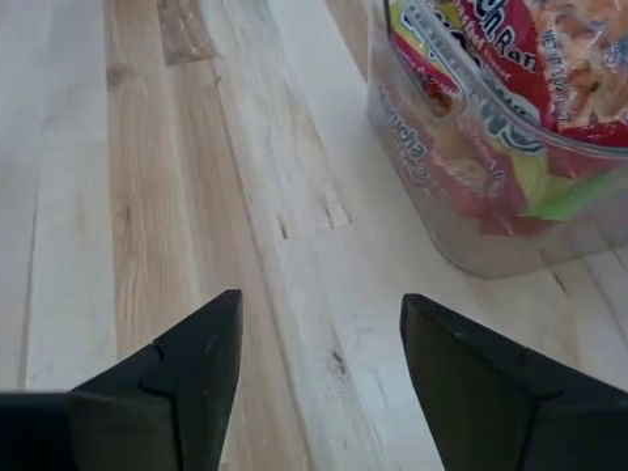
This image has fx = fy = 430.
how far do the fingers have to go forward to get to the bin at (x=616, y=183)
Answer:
60 millimeters
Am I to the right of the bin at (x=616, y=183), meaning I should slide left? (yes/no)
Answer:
No
